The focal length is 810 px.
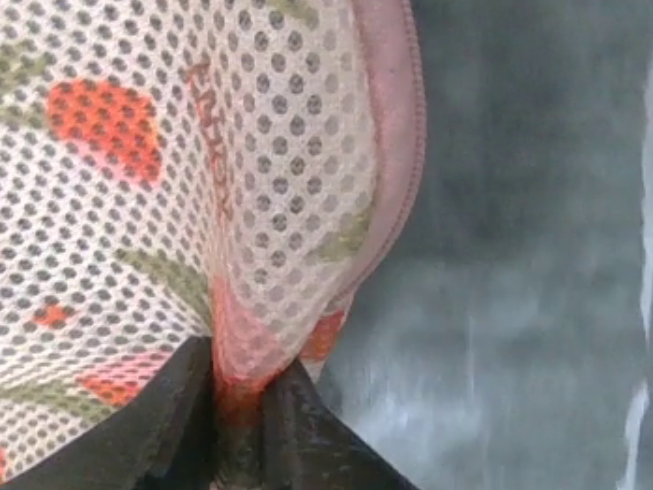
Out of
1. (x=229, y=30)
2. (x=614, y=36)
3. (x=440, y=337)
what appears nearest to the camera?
(x=229, y=30)

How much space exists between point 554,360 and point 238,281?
3.19 inches

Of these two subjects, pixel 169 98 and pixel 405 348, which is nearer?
pixel 169 98

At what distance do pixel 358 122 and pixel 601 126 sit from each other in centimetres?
6.2

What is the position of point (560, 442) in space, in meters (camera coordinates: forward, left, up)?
(0.179, -0.051, -0.043)

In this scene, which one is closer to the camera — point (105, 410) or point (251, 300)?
point (251, 300)

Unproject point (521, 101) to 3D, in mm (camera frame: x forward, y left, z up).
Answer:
(159, -37, 28)

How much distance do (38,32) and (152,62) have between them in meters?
0.024

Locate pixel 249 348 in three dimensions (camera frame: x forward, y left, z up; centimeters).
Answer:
(12.8, 1.2, -1.7)

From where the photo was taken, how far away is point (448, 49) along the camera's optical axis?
0.519 ft

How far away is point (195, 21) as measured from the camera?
0.125 metres

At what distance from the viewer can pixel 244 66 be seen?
0.390 ft

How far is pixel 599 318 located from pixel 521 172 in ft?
0.115

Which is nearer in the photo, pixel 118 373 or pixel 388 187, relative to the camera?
pixel 388 187

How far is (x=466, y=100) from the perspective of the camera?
0.160 metres

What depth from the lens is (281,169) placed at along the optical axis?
0.120 metres

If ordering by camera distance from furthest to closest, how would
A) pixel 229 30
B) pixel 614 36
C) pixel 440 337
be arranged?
pixel 440 337 > pixel 614 36 > pixel 229 30

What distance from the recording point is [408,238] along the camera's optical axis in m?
0.170

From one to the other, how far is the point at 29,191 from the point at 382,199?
69 millimetres

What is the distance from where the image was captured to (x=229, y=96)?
0.121m

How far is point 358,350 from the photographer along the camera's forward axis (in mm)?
179

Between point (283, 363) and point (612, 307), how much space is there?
0.078 m

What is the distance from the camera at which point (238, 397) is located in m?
0.130
